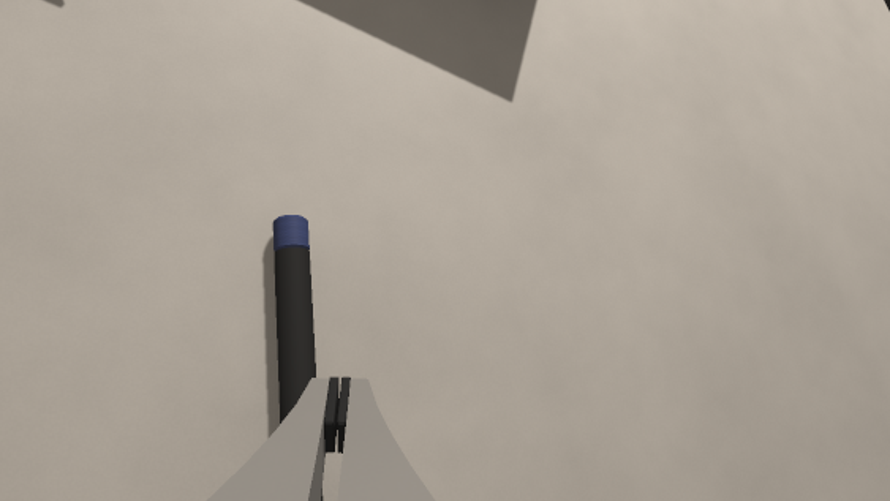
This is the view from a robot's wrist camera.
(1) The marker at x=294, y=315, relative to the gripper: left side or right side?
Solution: Left!
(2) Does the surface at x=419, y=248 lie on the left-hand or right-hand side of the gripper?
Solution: Pretty sure it's right.
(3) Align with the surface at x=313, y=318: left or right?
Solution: Hmm, left.
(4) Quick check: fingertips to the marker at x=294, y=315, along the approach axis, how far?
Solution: I'd say 42 millimetres.
